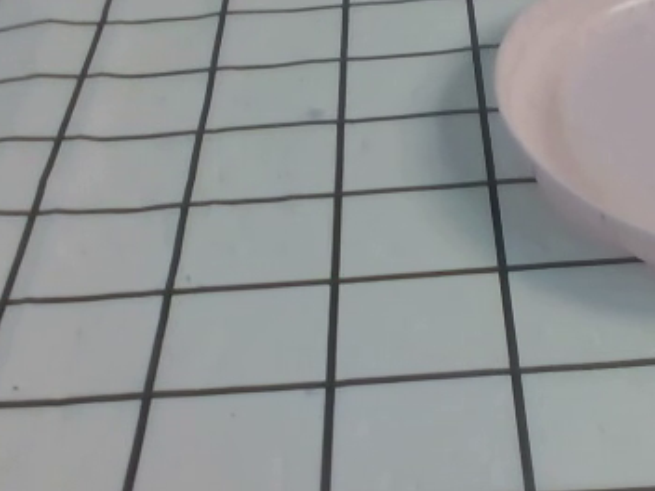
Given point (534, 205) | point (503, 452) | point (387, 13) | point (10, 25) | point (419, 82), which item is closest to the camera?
point (503, 452)

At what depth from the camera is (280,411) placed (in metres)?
0.290

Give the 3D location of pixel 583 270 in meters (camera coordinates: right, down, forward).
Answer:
(0.072, 0.007, 0.312)

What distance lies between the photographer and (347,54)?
0.416 metres

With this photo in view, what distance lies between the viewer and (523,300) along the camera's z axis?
1.006 feet

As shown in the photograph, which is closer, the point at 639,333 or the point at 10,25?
the point at 639,333

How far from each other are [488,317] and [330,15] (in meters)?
0.178

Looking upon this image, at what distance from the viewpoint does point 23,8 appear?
47.7 cm

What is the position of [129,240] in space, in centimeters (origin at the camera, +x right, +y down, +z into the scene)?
(-6.1, -0.1, 35.1)

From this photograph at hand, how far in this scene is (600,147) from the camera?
1.145ft

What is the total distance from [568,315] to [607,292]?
0.54 inches

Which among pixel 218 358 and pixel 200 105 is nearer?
pixel 218 358

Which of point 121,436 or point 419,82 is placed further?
point 419,82

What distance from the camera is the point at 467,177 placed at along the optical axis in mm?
351

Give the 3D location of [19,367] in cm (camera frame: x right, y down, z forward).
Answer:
(-8.5, 3.4, 31.7)

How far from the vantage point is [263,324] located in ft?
1.033

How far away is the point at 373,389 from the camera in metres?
0.291

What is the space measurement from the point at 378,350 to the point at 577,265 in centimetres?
6.3

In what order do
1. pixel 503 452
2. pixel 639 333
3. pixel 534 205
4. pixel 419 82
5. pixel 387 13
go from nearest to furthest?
pixel 503 452 → pixel 639 333 → pixel 534 205 → pixel 419 82 → pixel 387 13

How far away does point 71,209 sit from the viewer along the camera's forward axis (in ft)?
1.207

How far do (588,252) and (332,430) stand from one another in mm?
93

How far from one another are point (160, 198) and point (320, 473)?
127 mm

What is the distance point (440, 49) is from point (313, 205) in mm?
94
